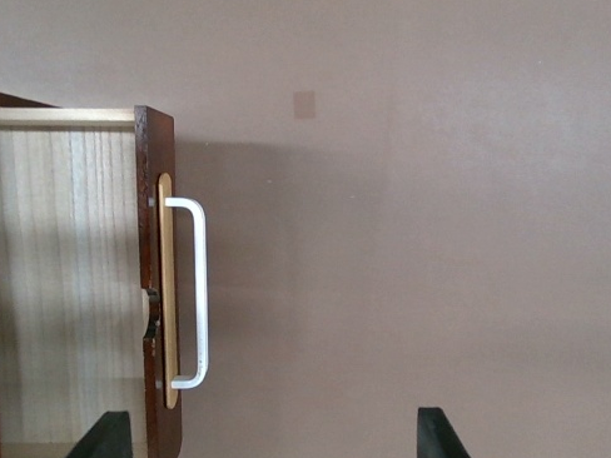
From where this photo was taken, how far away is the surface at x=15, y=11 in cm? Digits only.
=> 53.2
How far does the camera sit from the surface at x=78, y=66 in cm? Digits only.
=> 53.7
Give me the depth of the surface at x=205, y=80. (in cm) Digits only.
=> 53.4
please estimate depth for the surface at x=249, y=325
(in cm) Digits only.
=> 57.0
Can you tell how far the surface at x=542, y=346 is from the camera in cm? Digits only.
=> 56.2
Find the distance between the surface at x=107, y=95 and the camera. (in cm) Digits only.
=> 54.0
